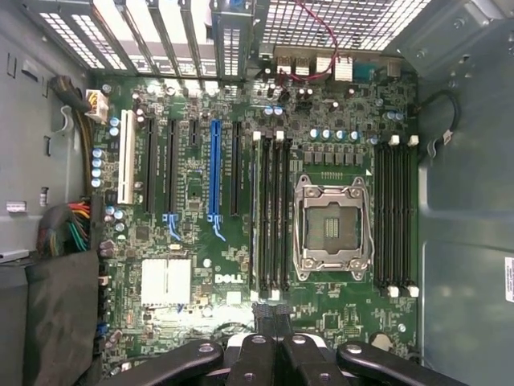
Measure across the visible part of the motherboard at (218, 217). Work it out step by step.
Actual size: about 30.2 cm
Edge pixels: (104, 220), (415, 213)
Apparent size = sqrt((415 - 104)^2 + (220 - 213)^2) = 311 px
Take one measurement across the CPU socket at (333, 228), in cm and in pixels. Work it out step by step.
Actual size: about 8.3 cm
Edge pixels: (333, 186), (333, 270)
Apparent size = 270 - 186 = 84 px
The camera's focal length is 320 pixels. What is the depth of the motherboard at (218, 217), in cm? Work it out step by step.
Depth = focal length * actual size / apparent size = 320 * 30.2 / 311 = 31.1 cm
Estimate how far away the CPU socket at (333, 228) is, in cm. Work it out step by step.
Depth = focal length * actual size / apparent size = 320 * 8.3 / 84 = 31.6 cm
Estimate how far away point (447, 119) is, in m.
0.285
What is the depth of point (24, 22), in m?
0.209
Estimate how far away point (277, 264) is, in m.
0.307
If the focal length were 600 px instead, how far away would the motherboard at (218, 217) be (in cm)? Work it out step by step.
Depth = focal length * actual size / apparent size = 600 * 30.2 / 311 = 58.3 cm
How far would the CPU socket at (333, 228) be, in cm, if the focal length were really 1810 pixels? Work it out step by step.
Depth = focal length * actual size / apparent size = 1810 * 8.3 / 84 = 178.8 cm
